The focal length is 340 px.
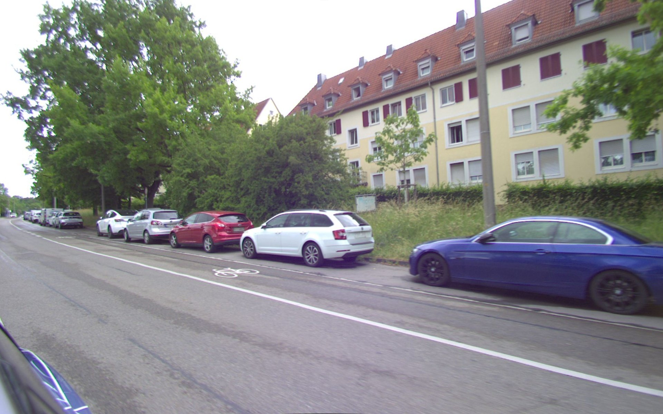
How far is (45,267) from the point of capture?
9.15 metres

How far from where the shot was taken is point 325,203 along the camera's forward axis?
16105mm

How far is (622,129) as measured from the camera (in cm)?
1814

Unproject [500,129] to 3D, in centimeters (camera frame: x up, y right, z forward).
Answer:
(475, 1123, 2216)

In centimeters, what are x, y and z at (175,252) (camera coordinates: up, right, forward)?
(-160, -528, 1209)

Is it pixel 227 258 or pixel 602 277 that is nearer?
pixel 602 277

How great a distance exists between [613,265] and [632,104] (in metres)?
7.08

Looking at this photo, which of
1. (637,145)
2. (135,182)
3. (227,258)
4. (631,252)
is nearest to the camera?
(631,252)

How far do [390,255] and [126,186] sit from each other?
109ft

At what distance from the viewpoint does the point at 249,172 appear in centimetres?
1513

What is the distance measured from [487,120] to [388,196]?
1269cm

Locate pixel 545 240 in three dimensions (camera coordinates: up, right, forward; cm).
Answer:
(-59, 383, 602)

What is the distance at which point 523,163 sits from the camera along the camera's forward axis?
21743 mm

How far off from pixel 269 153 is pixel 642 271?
13677mm

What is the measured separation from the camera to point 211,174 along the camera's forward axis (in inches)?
793

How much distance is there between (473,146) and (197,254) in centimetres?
1933

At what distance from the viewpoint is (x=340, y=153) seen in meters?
18.8

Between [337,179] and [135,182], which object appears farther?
[135,182]

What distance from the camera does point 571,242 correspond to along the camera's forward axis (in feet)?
17.1

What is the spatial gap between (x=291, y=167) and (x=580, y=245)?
11650 millimetres

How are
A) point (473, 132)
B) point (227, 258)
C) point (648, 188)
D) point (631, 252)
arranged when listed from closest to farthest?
point (631, 252) < point (227, 258) < point (648, 188) < point (473, 132)

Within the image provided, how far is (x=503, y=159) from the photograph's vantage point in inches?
870

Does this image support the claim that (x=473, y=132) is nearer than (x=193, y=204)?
No
